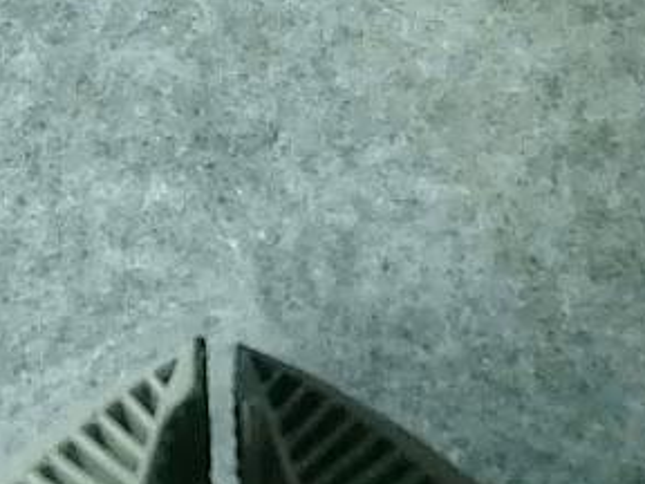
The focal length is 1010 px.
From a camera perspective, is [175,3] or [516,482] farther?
[175,3]

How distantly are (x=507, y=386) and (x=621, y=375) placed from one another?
0.017 metres

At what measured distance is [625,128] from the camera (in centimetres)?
16.2

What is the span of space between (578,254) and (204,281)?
0.058m

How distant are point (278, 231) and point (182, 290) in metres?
0.018

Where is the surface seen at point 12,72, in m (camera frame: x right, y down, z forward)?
(-0.052, -0.028, 0.169)

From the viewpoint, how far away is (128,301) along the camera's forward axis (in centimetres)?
15.9

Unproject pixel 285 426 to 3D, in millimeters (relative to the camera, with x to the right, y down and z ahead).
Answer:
(-4, 21, 114)

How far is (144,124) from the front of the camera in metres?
0.166

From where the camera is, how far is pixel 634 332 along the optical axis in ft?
0.506

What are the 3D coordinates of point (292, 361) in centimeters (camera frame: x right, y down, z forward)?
(-0.5, 1.8, 15.6)

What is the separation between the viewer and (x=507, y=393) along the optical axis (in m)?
0.153

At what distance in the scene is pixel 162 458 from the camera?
10.6 cm

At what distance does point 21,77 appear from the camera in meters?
0.169

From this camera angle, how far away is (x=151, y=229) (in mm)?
161

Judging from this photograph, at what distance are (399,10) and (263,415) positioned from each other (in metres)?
0.082

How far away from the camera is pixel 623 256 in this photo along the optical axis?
0.157 metres

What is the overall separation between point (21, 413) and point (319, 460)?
0.066m
